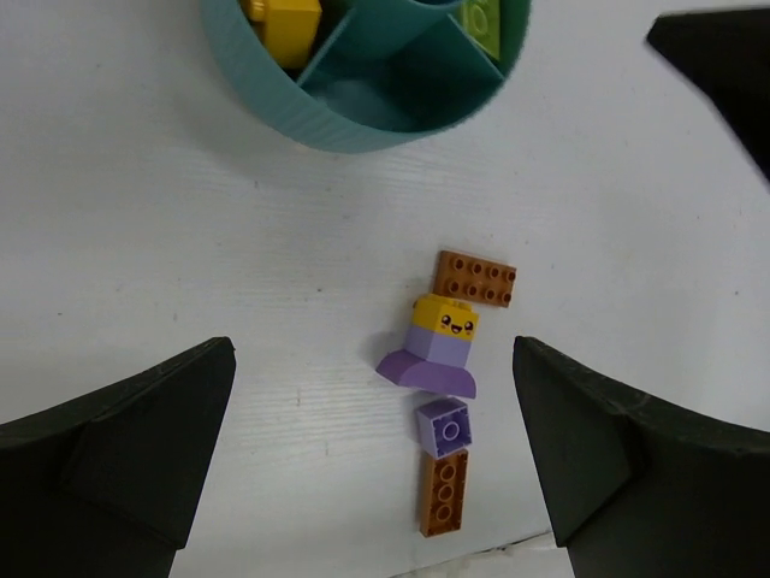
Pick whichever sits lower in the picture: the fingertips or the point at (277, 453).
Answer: The point at (277, 453)
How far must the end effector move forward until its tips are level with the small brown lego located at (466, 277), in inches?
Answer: About 5.5in
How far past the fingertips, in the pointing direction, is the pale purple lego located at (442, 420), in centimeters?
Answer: About 5.9cm
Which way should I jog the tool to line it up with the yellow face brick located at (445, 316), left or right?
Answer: Right
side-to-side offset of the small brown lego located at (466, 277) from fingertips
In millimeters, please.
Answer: Right: 62mm
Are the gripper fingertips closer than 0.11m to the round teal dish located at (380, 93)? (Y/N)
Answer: N
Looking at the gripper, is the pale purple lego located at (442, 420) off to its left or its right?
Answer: Right
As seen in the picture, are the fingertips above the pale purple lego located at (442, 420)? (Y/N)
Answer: Y
